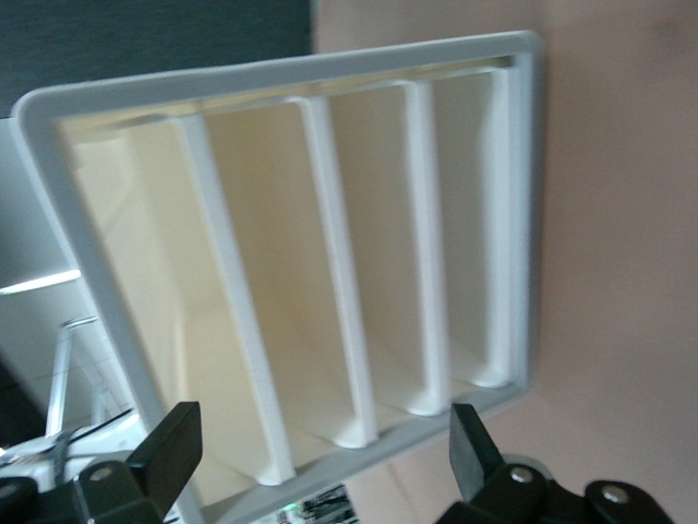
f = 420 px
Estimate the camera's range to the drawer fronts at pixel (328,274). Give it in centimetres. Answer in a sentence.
The scene depth at the drawer fronts at pixel (328,274) is 27.4 centimeters.
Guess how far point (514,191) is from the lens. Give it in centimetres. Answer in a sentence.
The camera sees point (514,191) at a depth of 30.6 centimeters.
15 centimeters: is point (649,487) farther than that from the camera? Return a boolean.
True
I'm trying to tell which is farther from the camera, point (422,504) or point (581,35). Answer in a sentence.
Between point (422,504) and point (581,35), the object deeper in the scene is point (422,504).
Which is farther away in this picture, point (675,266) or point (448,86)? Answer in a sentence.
Of point (675,266) and point (448,86), the more distant from the viewpoint is point (448,86).
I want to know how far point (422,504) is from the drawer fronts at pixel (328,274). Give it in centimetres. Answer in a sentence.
The drawer fronts at pixel (328,274) lie at a distance from point (422,504) of about 59.6 centimeters.
